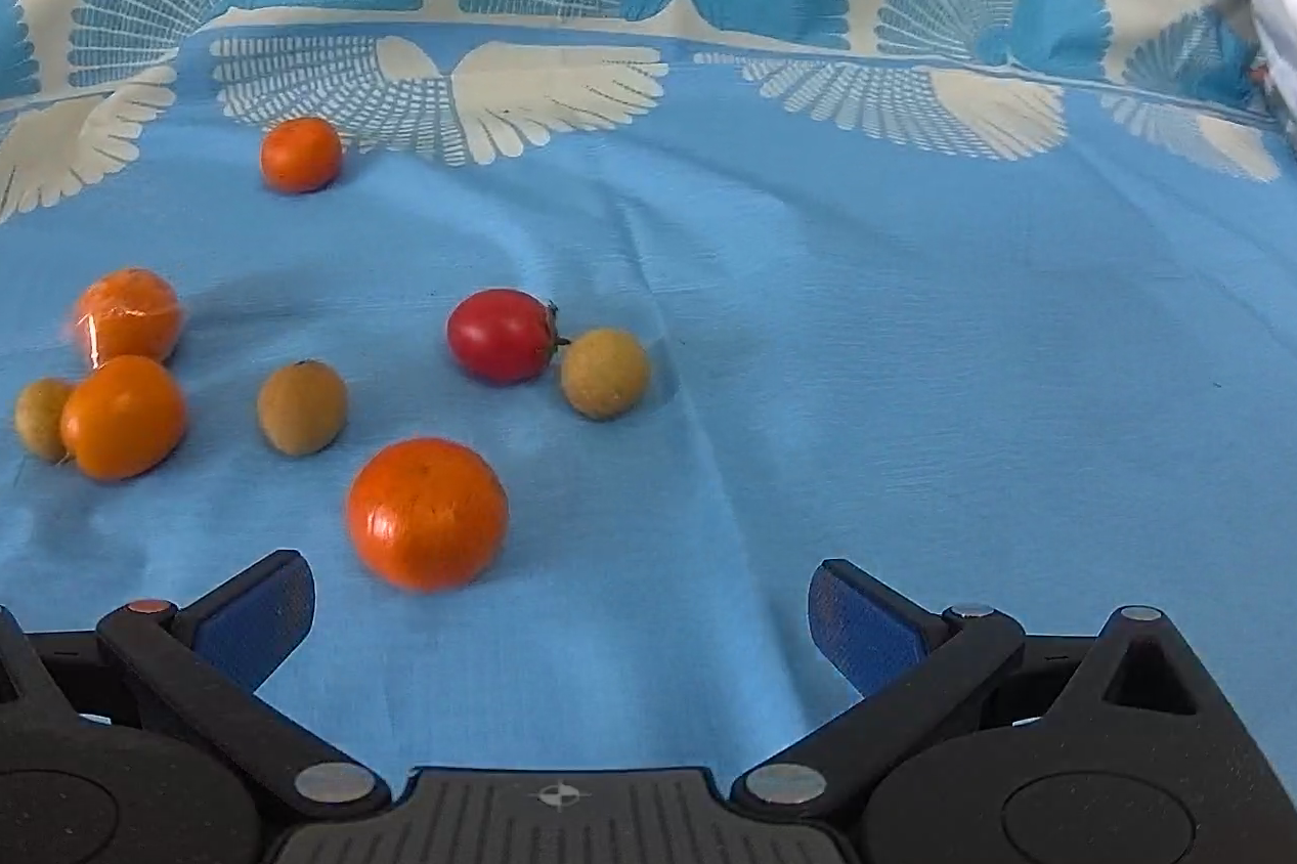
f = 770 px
A curtain drawn sideways across the camera's view hides the brownish-yellow round fruit @ column 300, row 399 sooner than the small yellow fruit @ column 601, row 372. Was it drawn from the right or left?
Answer: left
With a dark bar growing down from the image's top, would the orange tomato @ column 425, row 506 stay uncovered longer than the small yellow fruit @ column 601, row 372?
Answer: yes
If the photo were rotated 180 degrees, which side of the brownish-yellow round fruit @ column 300, row 399 would the small yellow fruit @ column 601, row 372 be on, right or left?
Answer: left
Would a small pan to the left move the orange tomato @ column 425, row 506 closer to the edge of the picture?
Answer: no
If pixel rows were numbered from the bottom of the photo upward, which of the small yellow fruit @ column 601, row 372 or the orange tomato @ column 425, row 506 would sit on a higher-numbered row?
Answer: the small yellow fruit
